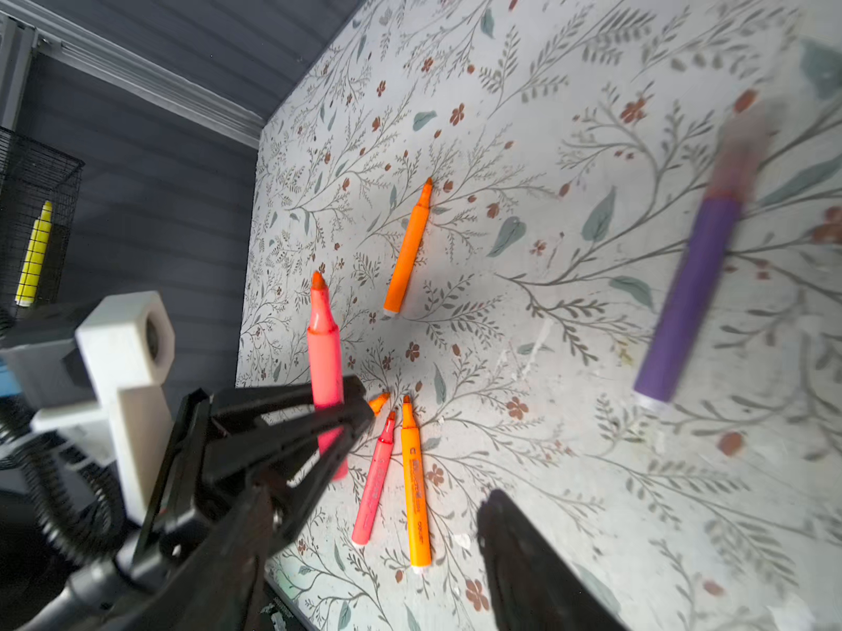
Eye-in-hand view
If you moved straight from the lens to each object at the same pace, which trip, to the purple pen at pixel column 743, row 139 or the orange pen at pixel column 420, row 213, would be slower?
a. the orange pen b. the purple pen
a
Which of the purple pen at pixel column 743, row 139 or the pink pen at pixel column 386, row 443 could the wrist camera touch with a shorter straight move?
a. the purple pen b. the pink pen
a
If a scanner bar swept this photo starting at its right side, which would it pass over later, the orange pen at pixel column 420, row 213 or the purple pen at pixel column 743, row 139?
a. the orange pen b. the purple pen
a
If the orange pen at pixel column 420, row 213 slid straight toward the gripper, which way would it move across this image, right or left?
a. left b. right
a
Interpolating halfway from the pink pen at pixel column 386, row 443 toward the purple pen at pixel column 743, row 139, is the new point to the left or right of where you started?
a. left b. right
b
